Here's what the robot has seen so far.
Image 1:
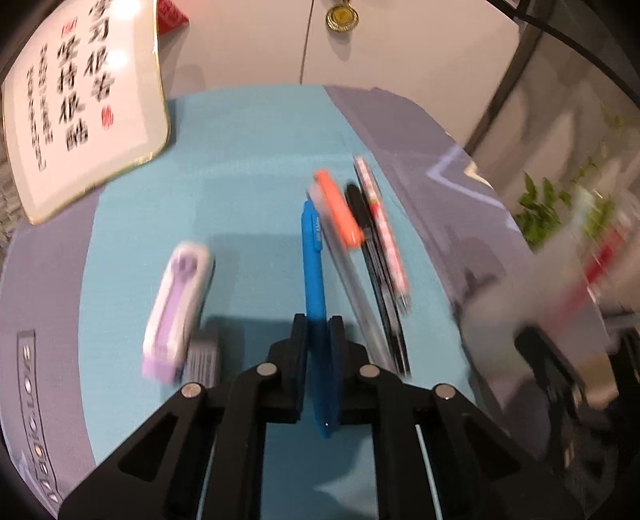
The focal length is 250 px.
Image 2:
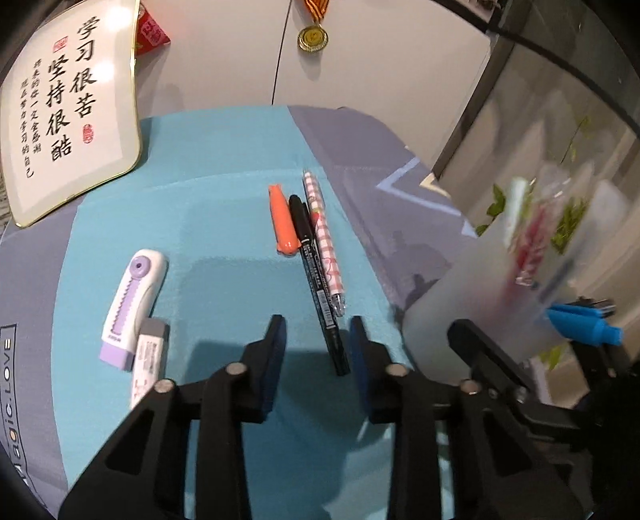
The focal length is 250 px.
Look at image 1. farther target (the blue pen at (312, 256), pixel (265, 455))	The blue pen at (312, 256).
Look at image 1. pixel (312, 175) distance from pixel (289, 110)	11.9 cm.
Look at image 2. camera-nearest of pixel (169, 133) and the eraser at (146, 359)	The eraser at (146, 359).
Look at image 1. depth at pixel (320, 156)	19.8 cm.
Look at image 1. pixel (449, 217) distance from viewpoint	18.8 cm.
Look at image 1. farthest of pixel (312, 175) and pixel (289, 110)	Pixel (289, 110).
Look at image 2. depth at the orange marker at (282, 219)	17.1 cm.
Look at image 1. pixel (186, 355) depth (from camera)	10.1 cm.
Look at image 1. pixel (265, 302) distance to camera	13.0 cm.
